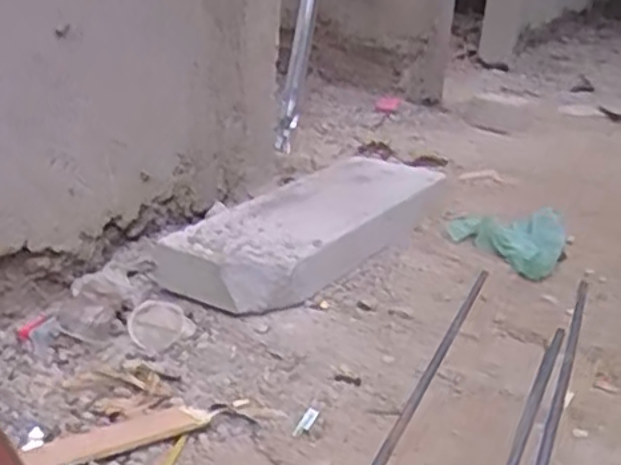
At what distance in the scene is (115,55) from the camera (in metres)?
0.997

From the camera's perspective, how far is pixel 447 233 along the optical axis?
4.471ft

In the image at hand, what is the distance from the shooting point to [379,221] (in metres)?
1.313

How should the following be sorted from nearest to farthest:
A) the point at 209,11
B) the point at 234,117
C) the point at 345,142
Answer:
the point at 209,11 → the point at 234,117 → the point at 345,142

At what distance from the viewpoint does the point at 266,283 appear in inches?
41.95

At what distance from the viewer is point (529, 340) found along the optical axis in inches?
40.59

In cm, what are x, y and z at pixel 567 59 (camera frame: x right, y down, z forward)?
(86.8, -58.7, 268.3)

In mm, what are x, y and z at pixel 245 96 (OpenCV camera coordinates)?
(-109, -227, 1312)

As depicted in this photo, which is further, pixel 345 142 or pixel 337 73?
pixel 337 73

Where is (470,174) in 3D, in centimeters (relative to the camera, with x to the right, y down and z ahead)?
(33.1, -12.0, 164.4)

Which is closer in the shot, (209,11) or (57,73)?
(57,73)

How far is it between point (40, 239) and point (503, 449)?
0.598 meters

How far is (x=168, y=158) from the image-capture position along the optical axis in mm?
1166

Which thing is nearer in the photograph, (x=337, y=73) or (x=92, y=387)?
(x=92, y=387)

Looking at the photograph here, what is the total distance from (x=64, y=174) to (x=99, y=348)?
0.727 ft

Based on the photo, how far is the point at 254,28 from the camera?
1.242 metres

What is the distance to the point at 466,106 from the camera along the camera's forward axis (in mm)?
2129

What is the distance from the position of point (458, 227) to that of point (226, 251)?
46.0 centimetres

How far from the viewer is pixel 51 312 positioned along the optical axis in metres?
1.047

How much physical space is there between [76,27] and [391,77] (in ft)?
4.434

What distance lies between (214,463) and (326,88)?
1.528 m

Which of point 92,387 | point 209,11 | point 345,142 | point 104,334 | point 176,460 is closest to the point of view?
point 176,460

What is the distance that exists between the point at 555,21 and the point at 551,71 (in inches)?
7.50
